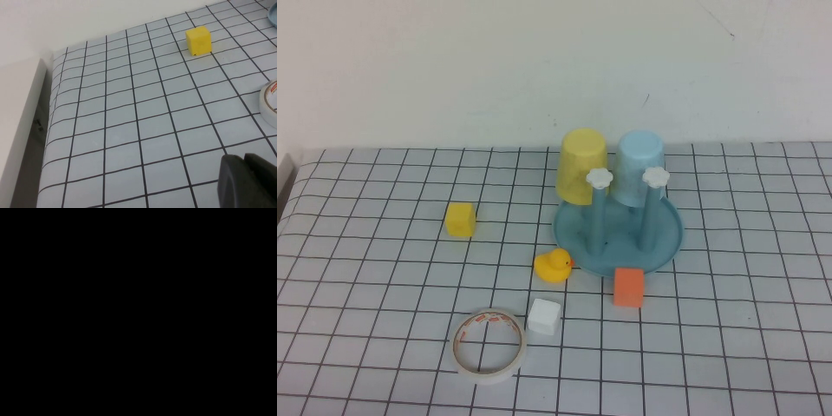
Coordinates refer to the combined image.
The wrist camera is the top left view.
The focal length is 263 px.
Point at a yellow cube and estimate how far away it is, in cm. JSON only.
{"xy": [198, 41], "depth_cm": 44.8}
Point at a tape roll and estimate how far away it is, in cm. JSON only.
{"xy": [270, 102], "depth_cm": 33.9}
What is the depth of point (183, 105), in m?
0.375
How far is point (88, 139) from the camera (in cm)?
36.8
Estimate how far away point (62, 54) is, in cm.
60.9
